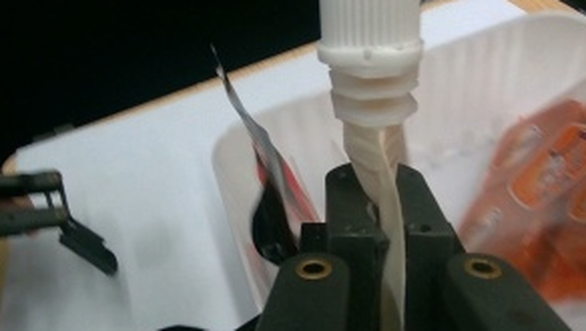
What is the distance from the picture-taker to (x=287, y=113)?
24.9 centimetres

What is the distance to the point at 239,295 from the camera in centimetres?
27.5

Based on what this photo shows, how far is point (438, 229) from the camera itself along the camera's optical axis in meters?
0.078

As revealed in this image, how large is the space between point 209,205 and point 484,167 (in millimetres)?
202

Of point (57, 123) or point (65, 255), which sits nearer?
point (65, 255)

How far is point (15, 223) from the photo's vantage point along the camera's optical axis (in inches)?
9.94

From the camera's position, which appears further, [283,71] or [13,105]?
[13,105]

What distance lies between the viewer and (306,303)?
0.206 feet

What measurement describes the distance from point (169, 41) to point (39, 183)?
841 millimetres

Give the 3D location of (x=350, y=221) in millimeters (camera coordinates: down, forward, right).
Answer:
(11, 86, 11)

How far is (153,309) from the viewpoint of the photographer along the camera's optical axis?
28.3 cm

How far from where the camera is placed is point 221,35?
3.576ft

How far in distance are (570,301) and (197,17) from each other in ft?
3.328

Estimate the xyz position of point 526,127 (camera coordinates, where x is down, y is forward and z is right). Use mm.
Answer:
(-24, 262, 147)

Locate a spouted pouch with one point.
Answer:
(376, 195)

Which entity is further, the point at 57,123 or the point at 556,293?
the point at 57,123

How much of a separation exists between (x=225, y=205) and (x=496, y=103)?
20.6 centimetres

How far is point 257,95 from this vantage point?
1.348ft
